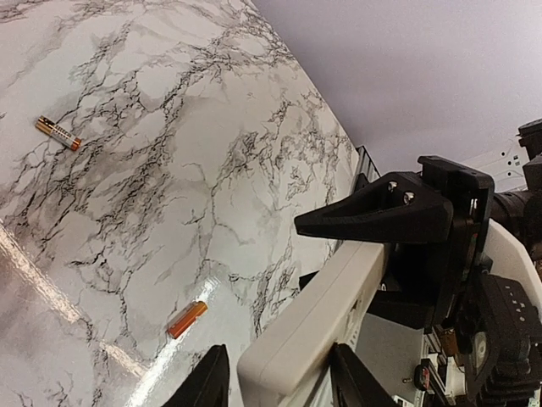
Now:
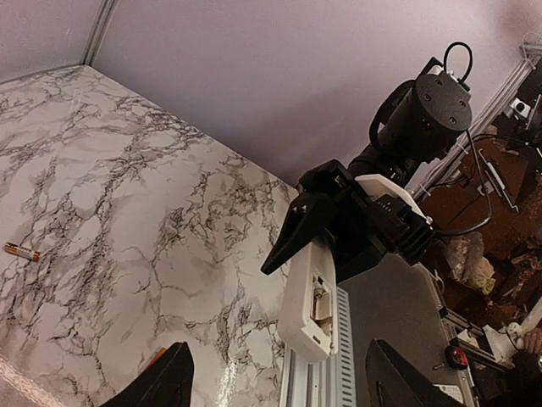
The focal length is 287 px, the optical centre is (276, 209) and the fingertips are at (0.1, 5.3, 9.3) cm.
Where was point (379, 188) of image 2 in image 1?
[513, 265]
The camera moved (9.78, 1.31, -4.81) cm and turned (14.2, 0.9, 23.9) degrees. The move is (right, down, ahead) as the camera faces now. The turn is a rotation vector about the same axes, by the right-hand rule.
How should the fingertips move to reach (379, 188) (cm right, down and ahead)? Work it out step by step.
Same point in image 1: (513, 265)
Lens distortion: too large to triangulate
Estimated depth ≈ 20.0 cm
Right of the camera ≈ 7.6 cm
Down from the camera ≈ -1.5 cm
Offset = (right, down, depth) - fingertips = (7.6, -1.5, 20.0) - (0.1, 5.3, 9.3) = (7.5, -6.8, 10.7) cm
Between the fingers? no
